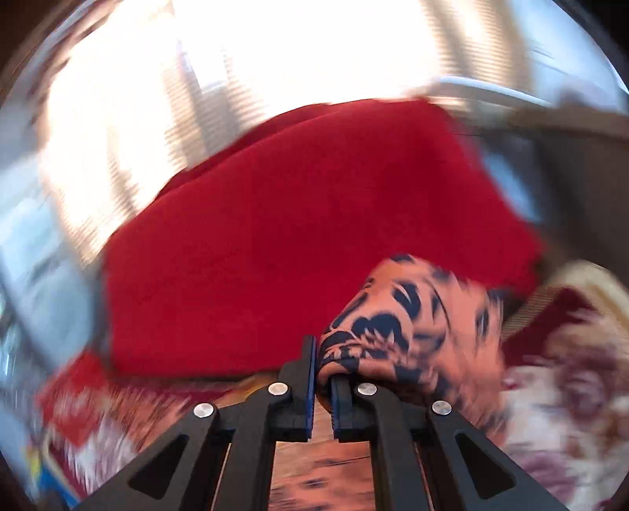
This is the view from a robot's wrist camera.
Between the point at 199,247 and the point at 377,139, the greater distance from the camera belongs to the point at 199,247.
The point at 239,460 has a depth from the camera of 2 inches.
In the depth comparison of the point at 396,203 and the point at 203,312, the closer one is the point at 396,203.
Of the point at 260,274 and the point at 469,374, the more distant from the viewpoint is the point at 260,274.
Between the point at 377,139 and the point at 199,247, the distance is 17 inches.
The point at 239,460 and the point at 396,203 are 16 inches apart.
